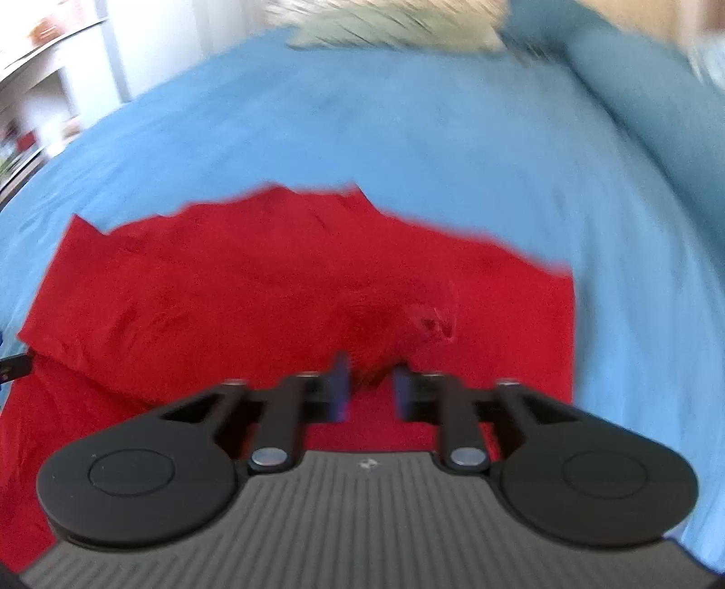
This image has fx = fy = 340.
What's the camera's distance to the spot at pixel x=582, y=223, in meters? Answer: 0.240
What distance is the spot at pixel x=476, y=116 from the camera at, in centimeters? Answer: 38.4
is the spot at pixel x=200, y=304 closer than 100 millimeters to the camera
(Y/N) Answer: N
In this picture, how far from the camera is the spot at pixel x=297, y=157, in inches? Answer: 12.4
